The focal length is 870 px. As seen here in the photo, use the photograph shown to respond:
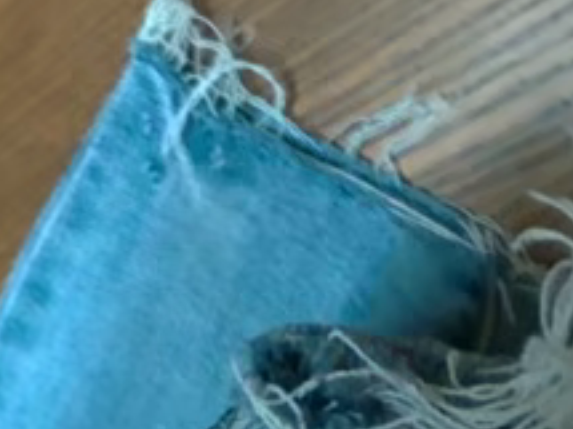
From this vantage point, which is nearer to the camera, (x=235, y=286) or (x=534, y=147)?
(x=534, y=147)

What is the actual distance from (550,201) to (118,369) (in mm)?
111

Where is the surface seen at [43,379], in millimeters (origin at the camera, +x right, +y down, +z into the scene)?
(-64, 43, 226)

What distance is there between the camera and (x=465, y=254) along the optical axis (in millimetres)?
179

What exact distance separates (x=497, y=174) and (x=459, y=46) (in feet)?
0.09

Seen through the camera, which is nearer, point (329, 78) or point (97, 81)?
point (329, 78)

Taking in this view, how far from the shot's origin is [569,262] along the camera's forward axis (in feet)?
0.58

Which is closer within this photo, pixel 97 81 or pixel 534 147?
pixel 534 147

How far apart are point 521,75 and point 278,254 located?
64 millimetres

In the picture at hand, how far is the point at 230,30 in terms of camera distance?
0.20 m

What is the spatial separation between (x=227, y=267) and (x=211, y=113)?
0.04m

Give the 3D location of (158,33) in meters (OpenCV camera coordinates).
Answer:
(-0.031, -0.044, 0.206)

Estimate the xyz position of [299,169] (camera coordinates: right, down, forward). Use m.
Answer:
(0.003, -0.010, 0.190)

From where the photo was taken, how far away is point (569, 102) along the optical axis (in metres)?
0.17

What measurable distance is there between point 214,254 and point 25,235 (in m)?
0.07

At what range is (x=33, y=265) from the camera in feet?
0.72

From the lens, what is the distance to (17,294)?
0.730 ft

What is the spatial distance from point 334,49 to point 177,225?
0.05 meters

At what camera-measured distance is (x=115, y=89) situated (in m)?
0.21

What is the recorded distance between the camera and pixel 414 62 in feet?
0.61

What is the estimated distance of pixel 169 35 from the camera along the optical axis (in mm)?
206
